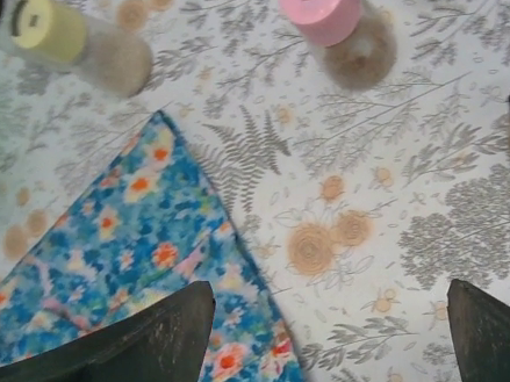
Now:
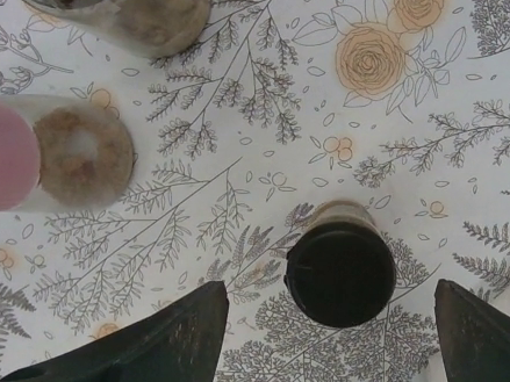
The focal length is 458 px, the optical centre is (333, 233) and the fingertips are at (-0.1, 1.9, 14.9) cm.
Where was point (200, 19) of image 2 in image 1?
out of view
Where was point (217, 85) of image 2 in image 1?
[468, 17]
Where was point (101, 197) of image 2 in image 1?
[363, 83]
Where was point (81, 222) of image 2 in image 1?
[342, 100]
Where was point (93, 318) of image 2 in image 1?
[326, 170]
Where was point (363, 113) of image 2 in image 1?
out of view
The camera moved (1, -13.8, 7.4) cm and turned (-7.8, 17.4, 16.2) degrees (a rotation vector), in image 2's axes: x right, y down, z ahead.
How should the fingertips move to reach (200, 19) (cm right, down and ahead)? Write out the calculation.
Same point in image 1: out of view, so can't triangulate
Estimated depth ≈ 24.3 cm
Right of the camera ≈ -7.2 cm
Down from the camera ≈ -11.5 cm
Offset = (right, down, depth) - fingertips = (-7.2, -11.5, 24.3) - (-0.1, 1.9, 14.9) = (-7.1, -13.4, 9.4) cm
Between the fingers? no
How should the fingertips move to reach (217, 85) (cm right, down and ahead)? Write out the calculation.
Same point in image 1: (468, 17)
Lens distortion: small
With the camera's turn undone = (468, 17) rotated by (7.8, -17.4, -16.2) degrees = (254, -70)
Shift in y = -70 - 85 = -155 px
Pixels from centre = -70 - 233 = -303 px
Depth = (focal length * move down - pixels from centre * move ahead) / shift = (458 * (-13.8) - (-303) * 7.4) / (-155) = (-6320.4 - (-2242.2)) / (-155) = -4078.2 / (-155) = 26.3 cm
Right of the camera = (x - centre x) * depth / focal length = (217 - 333) * 26.3 / 458 = -6.7 cm
Down from the camera = (y - centre y) * depth / focal length = (85 - 233) * 26.3 / 458 = -8.5 cm
Offset = (right, down, depth) - fingertips = (-6.7, -8.5, 26.3) - (-0.1, 1.9, 14.9) = (-6.6, -10.4, 11.4) cm
Between the fingers? no
